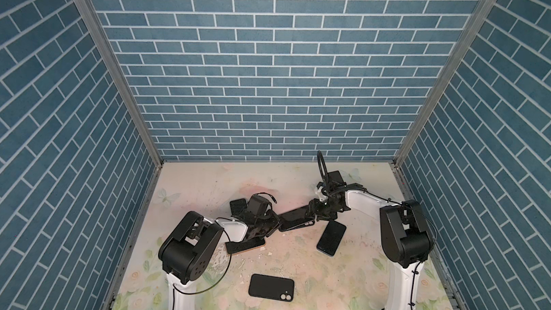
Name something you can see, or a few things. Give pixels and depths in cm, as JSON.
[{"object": "black phone case", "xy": [262, 285], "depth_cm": 85.4}, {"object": "blue-edged black phone", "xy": [328, 244], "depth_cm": 96.7}]
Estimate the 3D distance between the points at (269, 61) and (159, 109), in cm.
49.8
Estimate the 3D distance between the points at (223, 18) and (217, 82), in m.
0.218
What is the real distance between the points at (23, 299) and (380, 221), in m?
0.837
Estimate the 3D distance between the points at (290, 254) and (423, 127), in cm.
79.2
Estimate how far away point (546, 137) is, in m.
0.604
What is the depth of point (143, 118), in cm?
107.3
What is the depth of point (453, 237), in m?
0.909
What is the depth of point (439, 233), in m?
0.989
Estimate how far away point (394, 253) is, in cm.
56.2
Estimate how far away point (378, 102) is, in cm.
102.9
